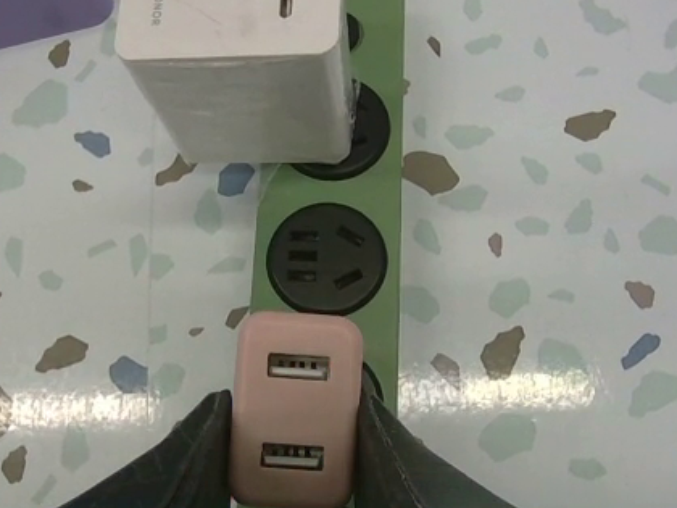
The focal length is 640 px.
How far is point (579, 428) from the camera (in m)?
0.208
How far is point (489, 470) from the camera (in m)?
0.207
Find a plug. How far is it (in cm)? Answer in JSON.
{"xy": [297, 366], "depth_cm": 12.5}
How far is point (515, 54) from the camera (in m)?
0.238
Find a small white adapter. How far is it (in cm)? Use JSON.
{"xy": [232, 47], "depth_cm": 14.8}
